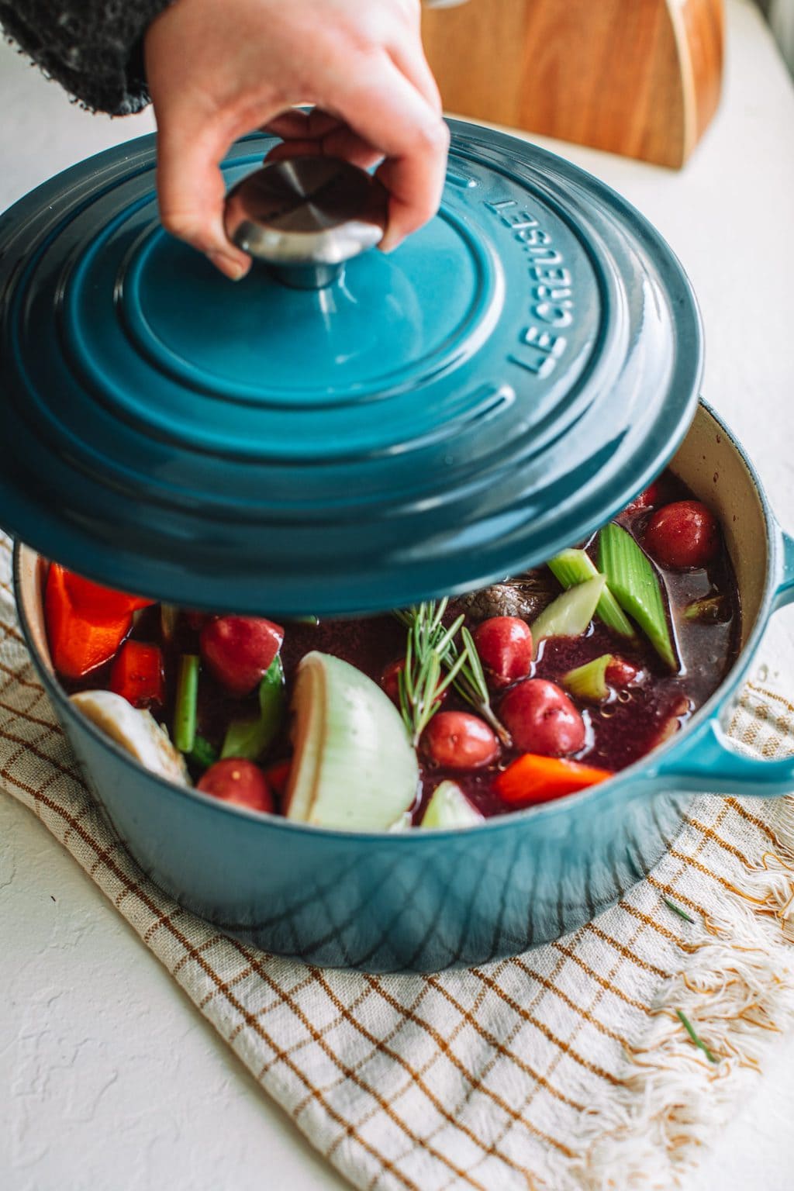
Work out whether the onion wedge at (346, 750) or the celery piece at (637, 588) is the more distant one.
=> the celery piece
Can you measure the onion wedge at (346, 750) to the celery piece at (637, 588)? Round it.
=> approximately 6 inches
